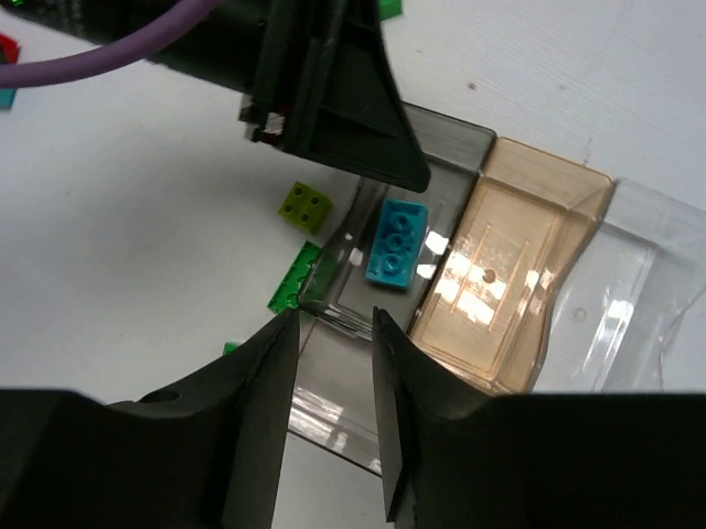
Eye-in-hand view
Looking at the image, how far left or right of the fingertips is the small blue lego at (403, 219) (inches)?
Answer: The side offset from the fingertips to the small blue lego at (403, 219) works out to 1.7 inches to the right.
Please estimate how far the small blue lego at (403, 219) lies ahead of the gripper tips along its pointing axis. Answer in inches.
Answer: To be level with the small blue lego at (403, 219), the gripper must still advance 6.2 inches.
